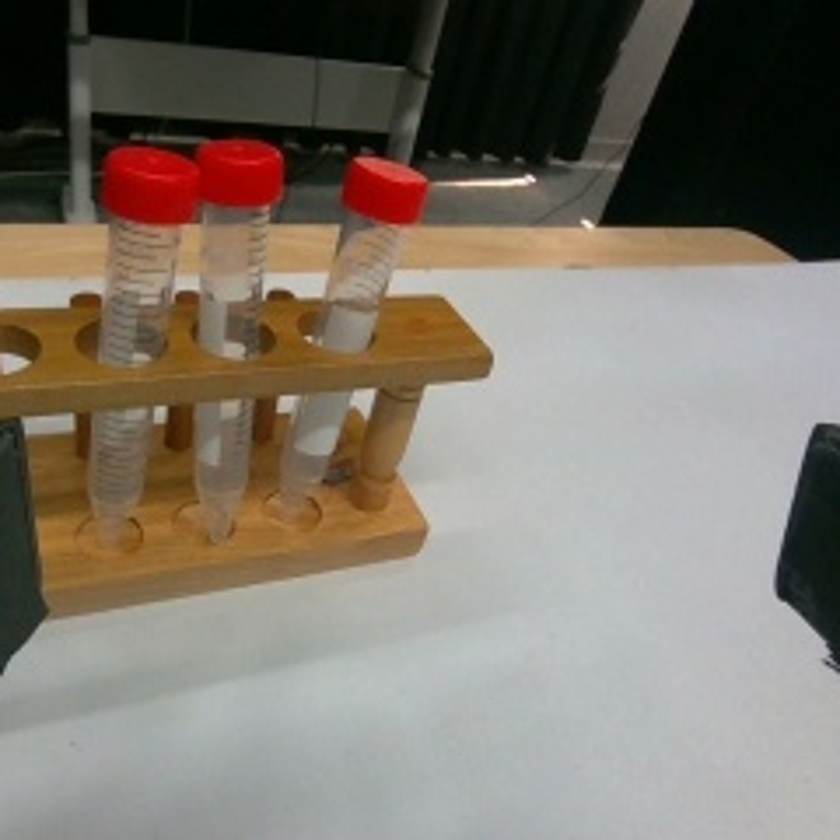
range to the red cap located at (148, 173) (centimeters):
16.2
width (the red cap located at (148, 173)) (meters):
0.020
